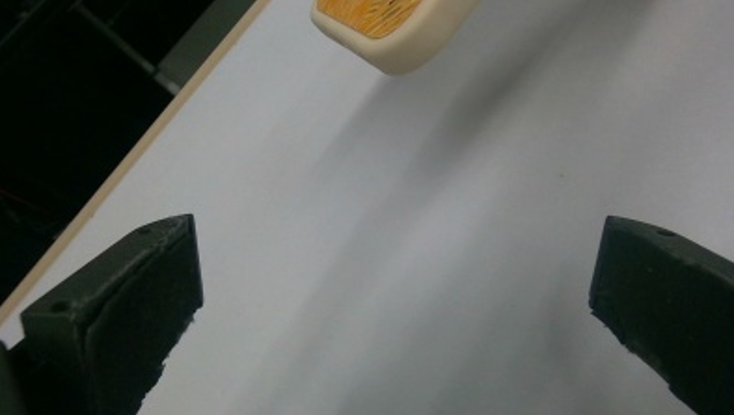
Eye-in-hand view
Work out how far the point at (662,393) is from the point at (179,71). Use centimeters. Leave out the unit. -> 165.2
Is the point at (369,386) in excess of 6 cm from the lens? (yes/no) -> yes
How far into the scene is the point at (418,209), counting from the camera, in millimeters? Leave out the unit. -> 178
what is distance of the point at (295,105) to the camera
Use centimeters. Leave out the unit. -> 27.3
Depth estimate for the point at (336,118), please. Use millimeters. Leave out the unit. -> 242
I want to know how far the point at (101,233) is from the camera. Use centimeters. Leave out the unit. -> 32.0
